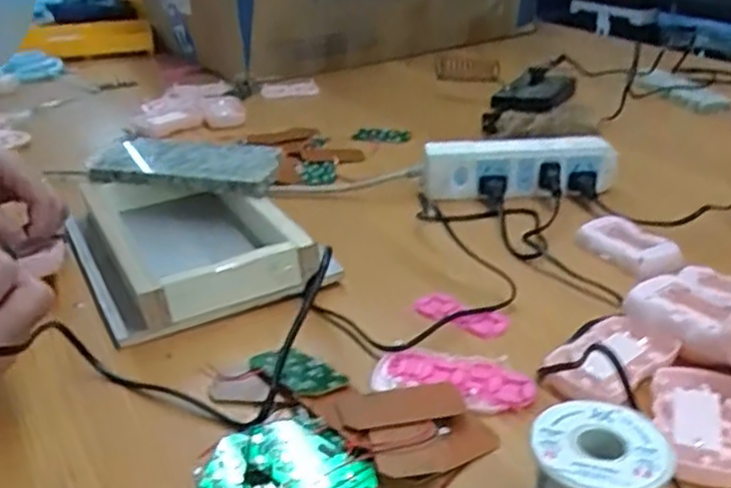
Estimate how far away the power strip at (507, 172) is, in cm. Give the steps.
Edge pixels: (422, 172), (617, 164)
Actual span ≈ 19.2 cm
Span in pixels = sqrt((617 - 422)^2 + (172 - 164)^2) = 195 px
Focal length ≈ 720 px
Depth = focal length * actual span / span in pixels = 720 * 19.2 / 195 = 70.9 cm
